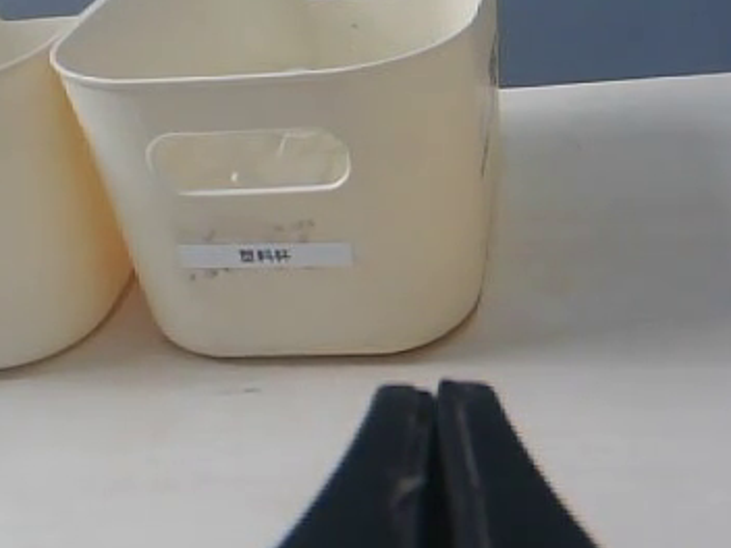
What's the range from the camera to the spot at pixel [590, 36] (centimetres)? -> about 96.8 cm
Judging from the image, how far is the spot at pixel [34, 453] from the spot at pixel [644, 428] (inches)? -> about 9.6 in
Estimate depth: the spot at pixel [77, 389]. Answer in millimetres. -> about 466 mm
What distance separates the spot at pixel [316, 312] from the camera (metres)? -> about 0.429 m
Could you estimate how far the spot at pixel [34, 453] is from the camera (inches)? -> about 17.1 in
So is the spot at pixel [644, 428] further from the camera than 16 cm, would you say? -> yes
